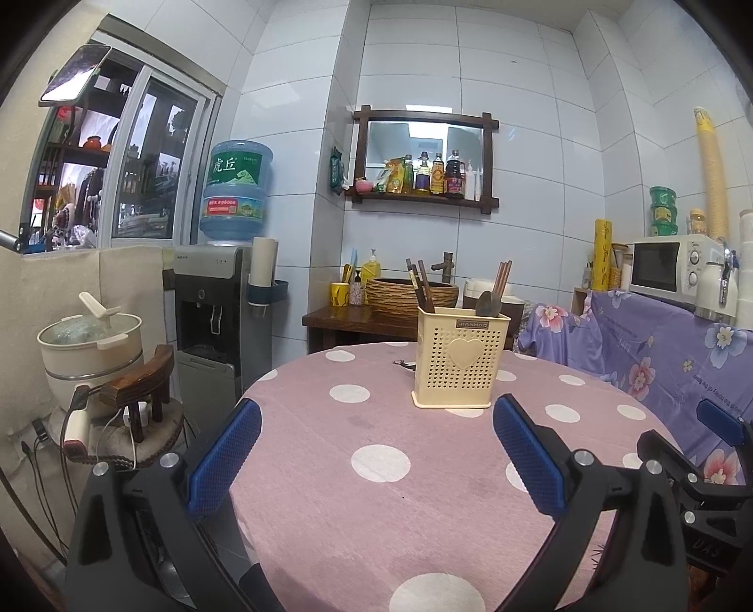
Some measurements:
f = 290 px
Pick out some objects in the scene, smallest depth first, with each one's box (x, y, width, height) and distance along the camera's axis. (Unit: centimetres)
cream plastic utensil holder: [411, 307, 99, 102]; 42.5 cm
blue water jug: [199, 140, 74, 102]; 88.1 cm
black water dispenser: [174, 245, 98, 185]; 93.6 cm
brown woven basket: [366, 278, 93, 40]; 106.3 cm
yellow cup: [330, 282, 19, 25]; 133.2 cm
wooden framed mirror: [345, 105, 154, 109]; 134.2 cm
yellow soap bottle: [360, 249, 21, 55]; 140.5 cm

